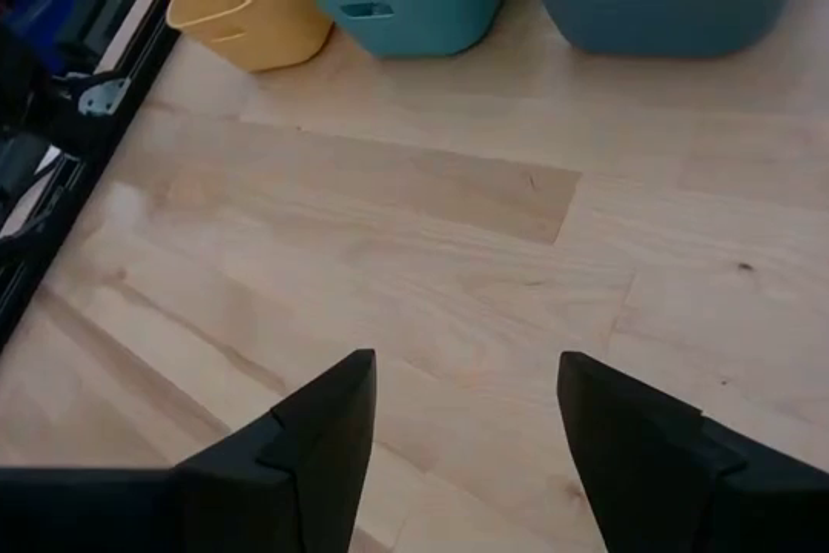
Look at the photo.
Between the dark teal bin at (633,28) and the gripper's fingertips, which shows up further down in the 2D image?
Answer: The gripper's fingertips are further down in the 2D image.
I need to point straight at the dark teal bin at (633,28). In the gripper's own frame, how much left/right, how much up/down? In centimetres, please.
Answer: Move 10.4cm right and 9.0cm up.
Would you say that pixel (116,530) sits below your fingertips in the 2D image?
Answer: Yes.
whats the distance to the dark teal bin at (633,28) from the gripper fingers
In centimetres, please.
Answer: Something like 24.4cm.
